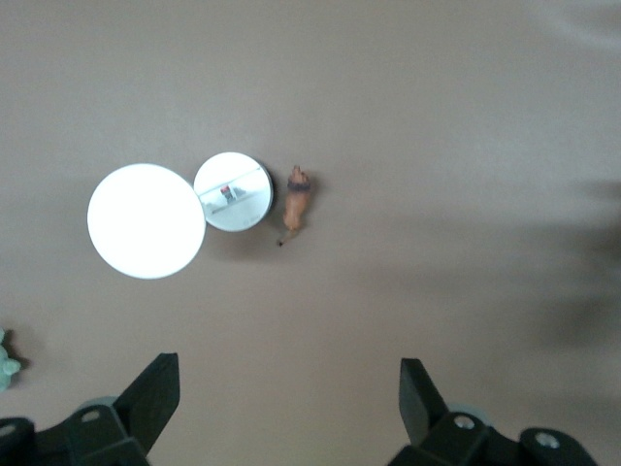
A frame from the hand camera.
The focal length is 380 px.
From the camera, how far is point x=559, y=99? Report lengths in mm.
about 574 mm
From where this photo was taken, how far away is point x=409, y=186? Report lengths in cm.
about 59.7 cm
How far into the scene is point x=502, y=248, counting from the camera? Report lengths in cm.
about 60.9 cm
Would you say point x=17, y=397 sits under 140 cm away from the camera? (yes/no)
yes
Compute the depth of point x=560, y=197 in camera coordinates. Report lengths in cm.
about 59.5 cm
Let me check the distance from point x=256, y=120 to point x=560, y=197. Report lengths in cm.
about 49.7 cm
